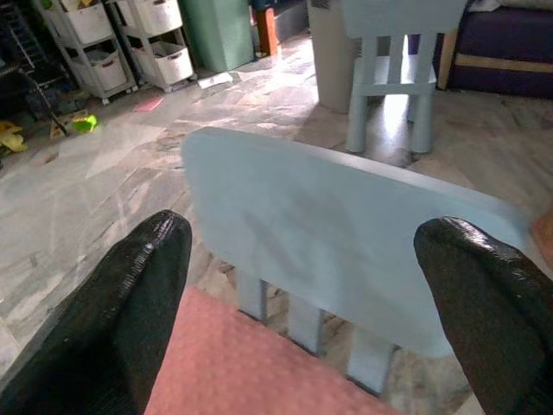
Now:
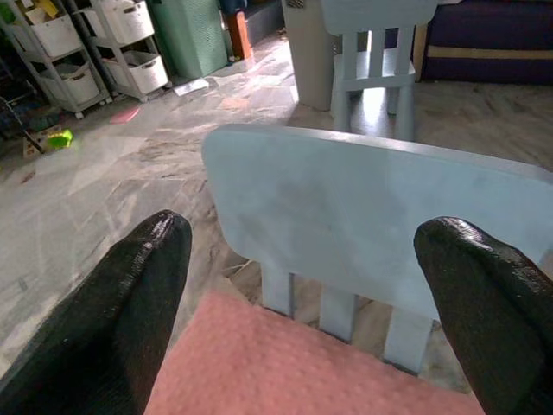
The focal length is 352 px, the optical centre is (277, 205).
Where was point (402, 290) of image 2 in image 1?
[361, 310]
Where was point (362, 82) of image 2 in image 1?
[380, 88]
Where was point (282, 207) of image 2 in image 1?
[251, 213]
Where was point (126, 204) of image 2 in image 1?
[138, 192]
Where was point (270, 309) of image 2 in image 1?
[244, 312]
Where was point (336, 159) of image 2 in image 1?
[298, 171]
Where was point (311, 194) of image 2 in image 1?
[276, 203]
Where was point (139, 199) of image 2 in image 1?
[151, 188]
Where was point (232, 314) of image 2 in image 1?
[206, 312]
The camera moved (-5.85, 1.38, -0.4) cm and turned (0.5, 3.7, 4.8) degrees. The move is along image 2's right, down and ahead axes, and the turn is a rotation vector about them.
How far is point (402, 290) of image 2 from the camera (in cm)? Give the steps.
In image 1: (361, 310)
Lens distortion: small
Without the rotation = (361, 310) rotated by (-0.5, -3.7, -4.8) degrees = (346, 305)
Disparity in x = 346 - 402 = -56 px
Pixels from centre = 346 - 277 = 69 px
Depth = (focal length · move right - pixels from centre · move ahead) / disparity = (352 · (-5.85) - 69 · (-0.4)) / (-56) = (-2059.2 - (-27.6)) / (-56) = -2031.6 / (-56) = 36.3 cm
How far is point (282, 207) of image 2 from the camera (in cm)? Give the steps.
In image 1: (251, 213)
Lens distortion: small
Without the rotation = (251, 213) rotated by (-0.5, -3.7, -4.8) degrees = (229, 219)
Disparity in x = 229 - 282 = -53 px
Pixels from centre = 229 - 277 = -48 px
Depth = (focal length · move right - pixels from centre · move ahead) / disparity = (352 · (-5.85) - (-48) · (-0.4)) / (-53) = (-2059.2 - 19.2) / (-53) = -2078.4 / (-53) = 39.2 cm
